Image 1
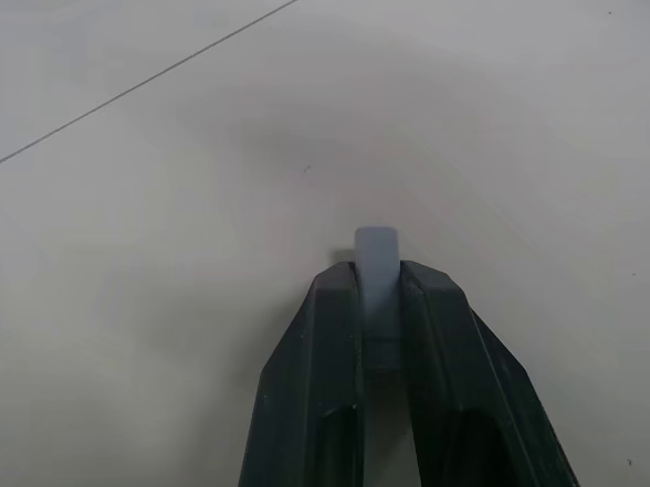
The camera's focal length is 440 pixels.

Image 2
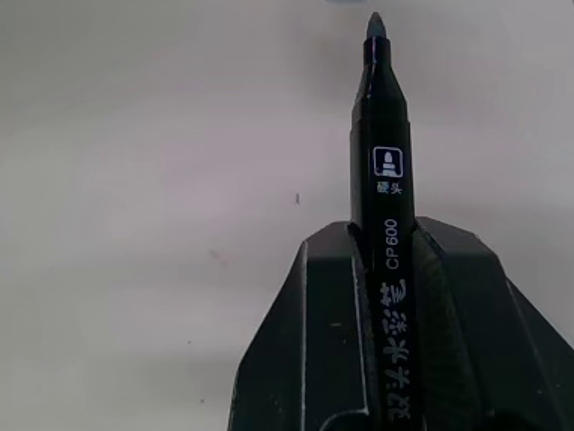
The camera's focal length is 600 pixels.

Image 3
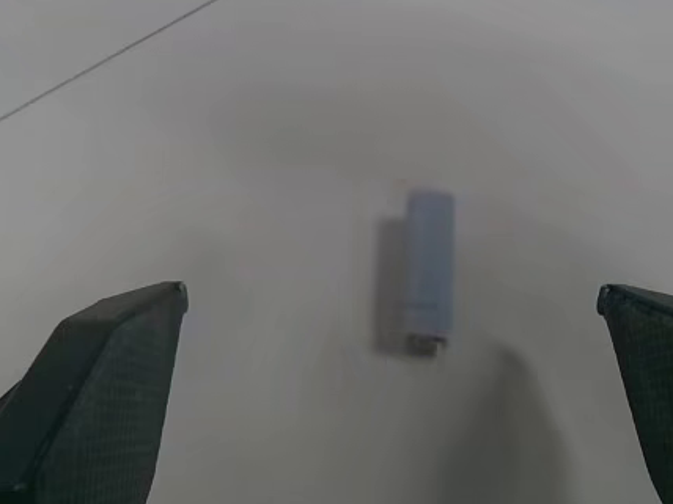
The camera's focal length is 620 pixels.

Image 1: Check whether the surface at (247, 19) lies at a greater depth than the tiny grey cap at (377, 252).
yes
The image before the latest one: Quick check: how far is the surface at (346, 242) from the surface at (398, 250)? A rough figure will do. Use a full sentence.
The distance of the surface at (346, 242) from the surface at (398, 250) is about 1cm.
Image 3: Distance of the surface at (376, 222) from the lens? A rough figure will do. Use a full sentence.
As far as I can tell, the surface at (376, 222) is 13cm from the camera.
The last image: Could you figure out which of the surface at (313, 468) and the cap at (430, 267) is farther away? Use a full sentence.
Of the surface at (313, 468) and the cap at (430, 267), the camera is farther from the cap at (430, 267).
